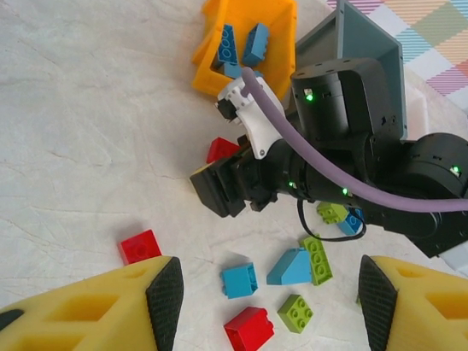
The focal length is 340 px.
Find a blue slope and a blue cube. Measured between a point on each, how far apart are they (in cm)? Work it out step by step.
Blue slope: pixel (290, 267), depth ≈ 41.0 cm
Blue cube: pixel (240, 280), depth ≈ 37.4 cm
Offset across the image ≈ 5.9 cm
Depth offset = 41.0 − 37.4 = 3.6 cm
Distance = √(offset across the image² + depth offset²) = √(5.9² + 3.6²) = 6.9 cm
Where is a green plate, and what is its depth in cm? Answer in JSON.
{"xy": [318, 258], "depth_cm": 46.7}
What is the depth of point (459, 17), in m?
0.68
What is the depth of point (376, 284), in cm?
8.0
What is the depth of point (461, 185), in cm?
21.4
